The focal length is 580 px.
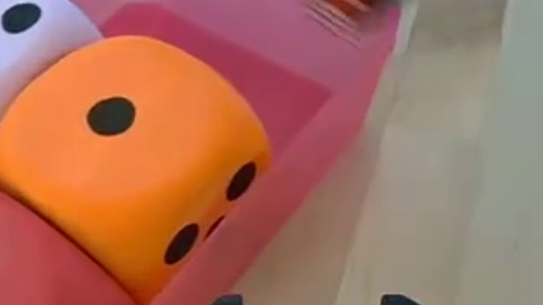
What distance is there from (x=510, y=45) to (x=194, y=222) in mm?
222

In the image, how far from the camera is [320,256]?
0.26 m

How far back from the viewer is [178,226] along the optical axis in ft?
0.61

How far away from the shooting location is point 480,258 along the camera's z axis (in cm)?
25.1

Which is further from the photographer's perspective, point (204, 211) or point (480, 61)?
point (480, 61)

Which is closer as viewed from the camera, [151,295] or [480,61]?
[151,295]

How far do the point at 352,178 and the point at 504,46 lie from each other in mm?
120

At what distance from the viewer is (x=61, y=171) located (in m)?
0.18

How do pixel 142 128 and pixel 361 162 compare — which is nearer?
pixel 142 128

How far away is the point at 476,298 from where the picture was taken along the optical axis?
0.24m

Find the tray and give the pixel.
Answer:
(339,64)

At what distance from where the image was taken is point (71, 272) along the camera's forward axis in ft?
0.55

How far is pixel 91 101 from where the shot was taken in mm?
198

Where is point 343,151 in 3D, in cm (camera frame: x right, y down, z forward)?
(3.5, 0.0, 28.5)

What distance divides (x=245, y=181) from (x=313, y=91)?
0.356ft

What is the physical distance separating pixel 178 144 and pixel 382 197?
0.392ft

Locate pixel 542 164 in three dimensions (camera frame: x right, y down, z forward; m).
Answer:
(0.129, 0.006, 0.279)

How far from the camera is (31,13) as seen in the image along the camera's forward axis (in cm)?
22.6
